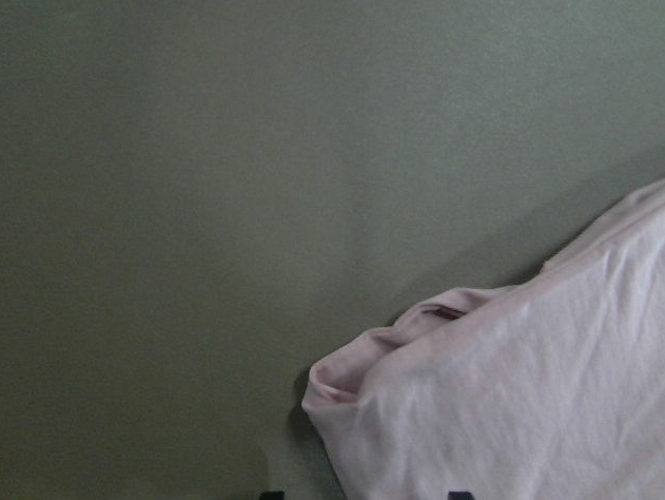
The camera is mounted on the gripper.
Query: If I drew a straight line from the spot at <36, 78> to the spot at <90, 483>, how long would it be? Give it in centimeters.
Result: 12
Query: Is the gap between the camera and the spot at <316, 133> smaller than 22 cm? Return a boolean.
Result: true
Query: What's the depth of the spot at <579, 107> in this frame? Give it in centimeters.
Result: 18
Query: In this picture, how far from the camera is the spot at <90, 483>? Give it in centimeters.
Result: 14
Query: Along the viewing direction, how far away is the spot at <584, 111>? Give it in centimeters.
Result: 18
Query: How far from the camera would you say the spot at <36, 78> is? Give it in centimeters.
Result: 14
